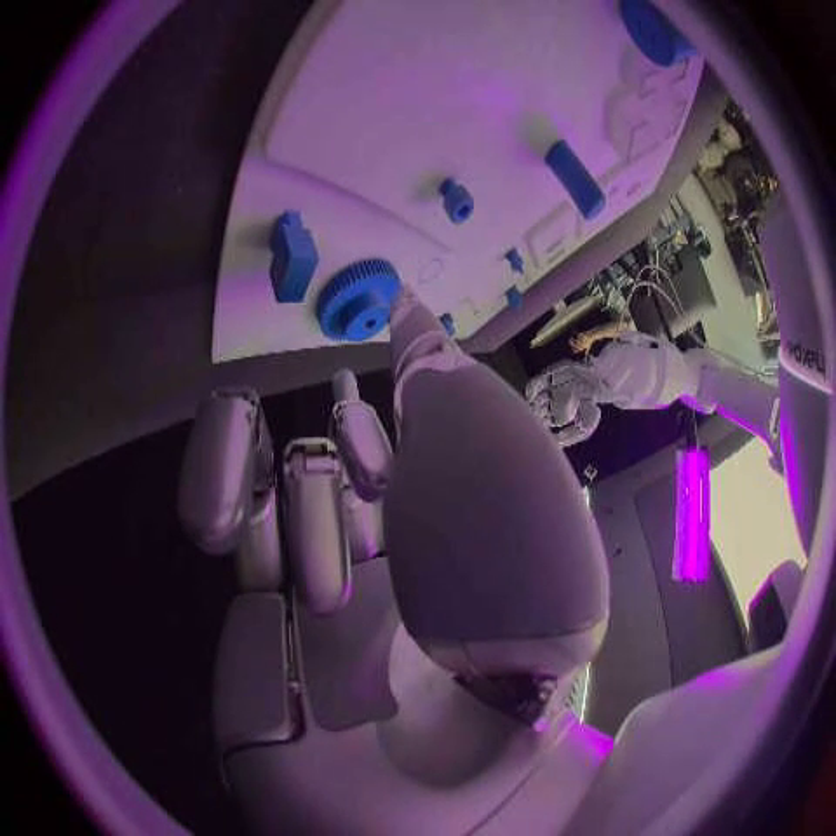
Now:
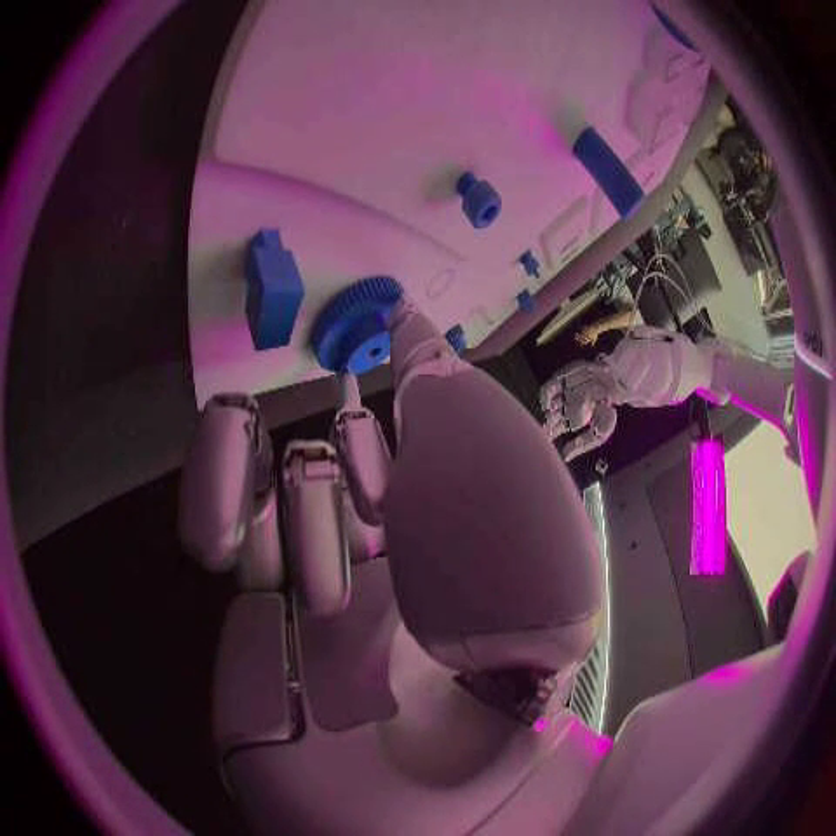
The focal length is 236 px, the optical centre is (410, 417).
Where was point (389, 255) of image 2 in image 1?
[385, 241]
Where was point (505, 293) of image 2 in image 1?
[493, 287]
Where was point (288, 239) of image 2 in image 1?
[307, 220]
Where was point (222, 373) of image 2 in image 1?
[241, 324]
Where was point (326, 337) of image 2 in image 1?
[329, 306]
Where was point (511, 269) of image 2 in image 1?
[498, 264]
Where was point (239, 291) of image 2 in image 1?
[265, 257]
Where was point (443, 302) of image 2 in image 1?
[433, 288]
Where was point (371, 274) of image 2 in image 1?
[370, 256]
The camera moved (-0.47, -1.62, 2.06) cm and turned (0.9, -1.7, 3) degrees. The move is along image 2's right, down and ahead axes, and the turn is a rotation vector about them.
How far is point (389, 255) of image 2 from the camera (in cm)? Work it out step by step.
Same point in image 1: (385, 241)
Lens distortion: too large to triangulate
Depth by eye ≈ 10.3 cm
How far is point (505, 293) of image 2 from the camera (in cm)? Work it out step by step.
Same point in image 1: (493, 287)
Lens distortion: too large to triangulate
Depth by eye ≈ 25.0 cm
